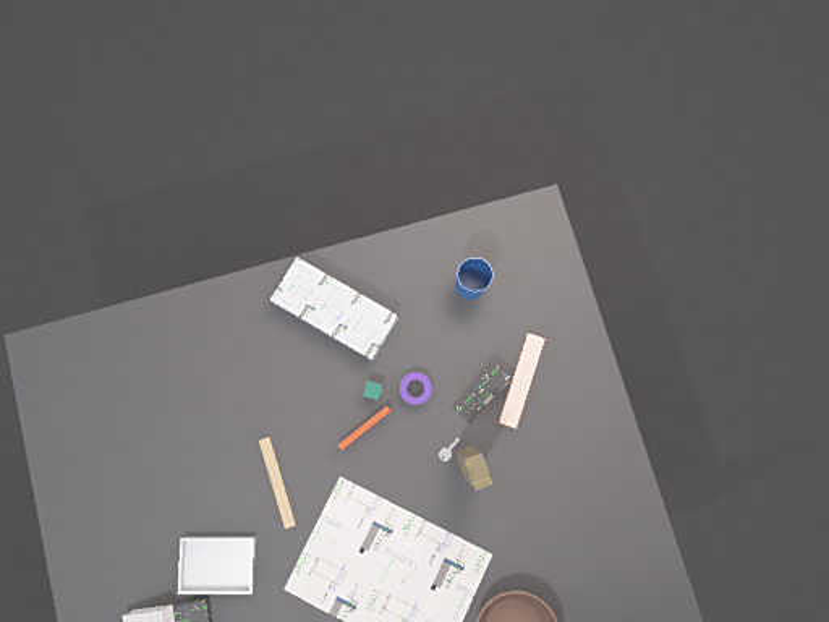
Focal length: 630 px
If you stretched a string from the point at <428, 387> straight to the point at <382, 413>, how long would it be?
9.2 centimeters

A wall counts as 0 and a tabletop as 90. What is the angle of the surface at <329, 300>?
90 degrees

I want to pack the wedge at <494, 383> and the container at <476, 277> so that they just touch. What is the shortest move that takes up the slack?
11.9 centimeters

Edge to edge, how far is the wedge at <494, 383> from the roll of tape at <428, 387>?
4.3 centimeters

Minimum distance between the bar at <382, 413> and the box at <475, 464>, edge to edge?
13.4 centimeters

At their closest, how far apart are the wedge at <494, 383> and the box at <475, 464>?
3.6 centimeters

